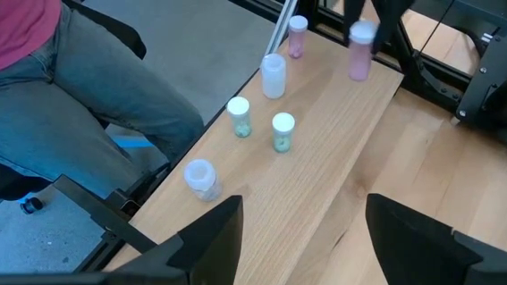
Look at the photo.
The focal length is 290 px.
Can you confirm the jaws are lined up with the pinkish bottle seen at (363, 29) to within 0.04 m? No
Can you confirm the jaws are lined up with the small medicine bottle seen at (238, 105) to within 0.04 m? No
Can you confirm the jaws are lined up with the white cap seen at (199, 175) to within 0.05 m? No
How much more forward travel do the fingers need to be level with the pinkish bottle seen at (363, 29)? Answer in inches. I'd say 8 in.
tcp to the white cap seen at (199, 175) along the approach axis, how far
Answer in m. About 0.19 m along the axis.
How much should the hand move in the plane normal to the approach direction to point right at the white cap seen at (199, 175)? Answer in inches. The sideways and vertical offset from the gripper's axis to the white cap seen at (199, 175) is 4 in to the left and 3 in down.
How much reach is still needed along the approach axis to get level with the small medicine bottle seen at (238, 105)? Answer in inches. 10 in ahead.
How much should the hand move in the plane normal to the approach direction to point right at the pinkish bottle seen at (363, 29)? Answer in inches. Shift 3 in to the right and 3 in up.
